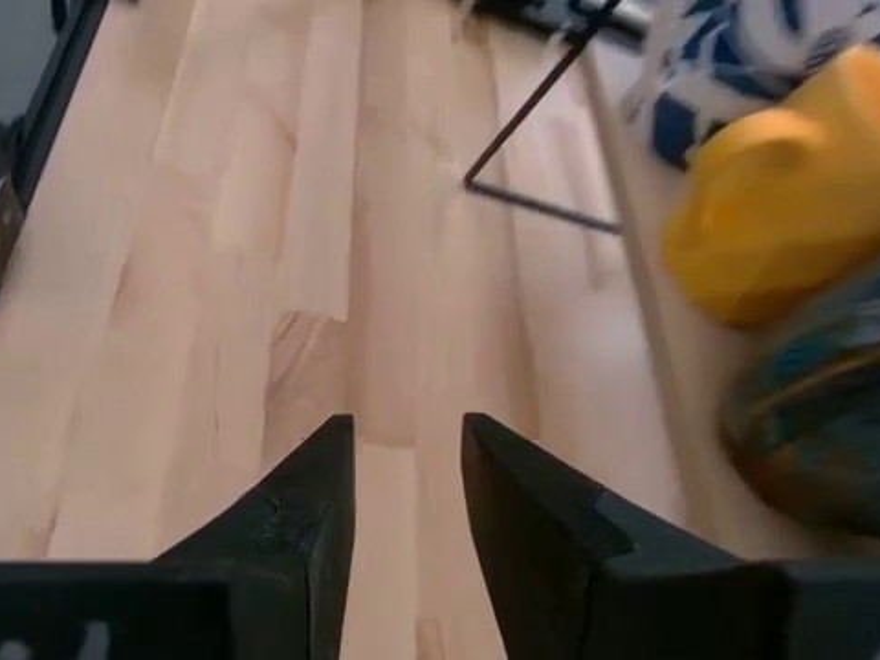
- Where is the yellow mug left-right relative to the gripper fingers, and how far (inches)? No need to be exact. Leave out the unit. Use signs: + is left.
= -6
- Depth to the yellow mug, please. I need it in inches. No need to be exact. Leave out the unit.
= 9
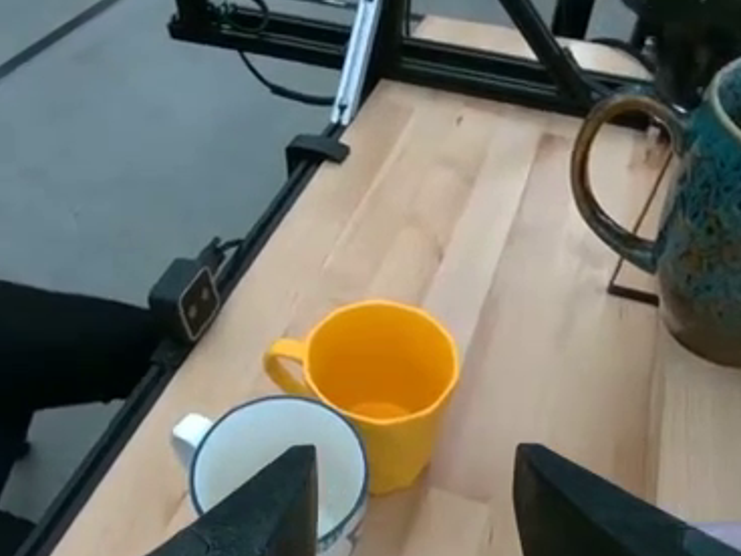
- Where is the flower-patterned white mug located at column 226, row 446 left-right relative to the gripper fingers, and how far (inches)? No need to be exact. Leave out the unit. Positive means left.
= 3
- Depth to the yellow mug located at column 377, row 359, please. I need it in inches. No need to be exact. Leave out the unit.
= 16
